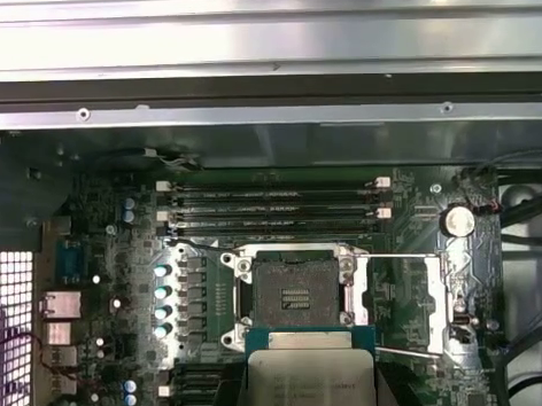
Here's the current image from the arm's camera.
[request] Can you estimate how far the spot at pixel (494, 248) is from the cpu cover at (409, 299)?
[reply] About 6.9 cm
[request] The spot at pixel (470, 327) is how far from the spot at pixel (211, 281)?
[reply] About 18.0 cm
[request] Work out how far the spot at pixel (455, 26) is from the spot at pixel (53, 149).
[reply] About 29.5 cm
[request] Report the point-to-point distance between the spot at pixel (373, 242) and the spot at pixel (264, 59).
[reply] About 16.2 cm
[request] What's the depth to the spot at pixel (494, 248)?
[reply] About 31.0 cm
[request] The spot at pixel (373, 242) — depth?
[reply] About 31.4 cm
